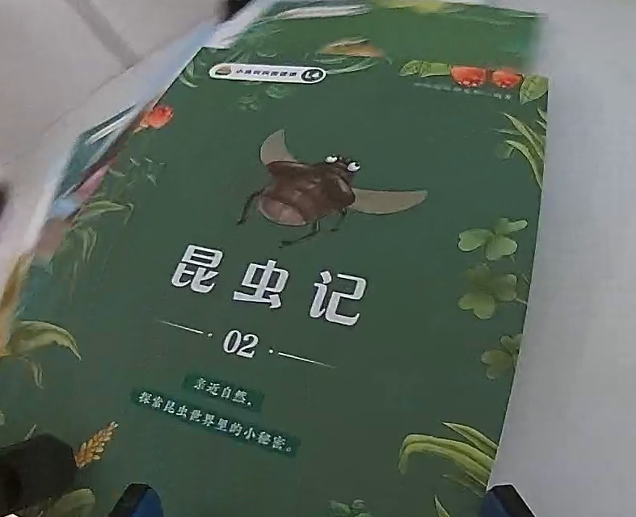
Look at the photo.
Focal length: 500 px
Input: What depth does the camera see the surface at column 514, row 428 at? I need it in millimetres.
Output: 127 mm
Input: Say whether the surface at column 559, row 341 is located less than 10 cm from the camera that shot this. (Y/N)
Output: N
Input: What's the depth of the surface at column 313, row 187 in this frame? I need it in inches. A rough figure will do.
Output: 7 in
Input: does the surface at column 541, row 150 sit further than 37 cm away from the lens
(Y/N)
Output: N
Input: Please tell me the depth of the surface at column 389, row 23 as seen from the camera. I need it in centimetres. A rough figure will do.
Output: 24 cm
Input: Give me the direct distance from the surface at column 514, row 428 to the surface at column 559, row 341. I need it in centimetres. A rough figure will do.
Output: 3 cm
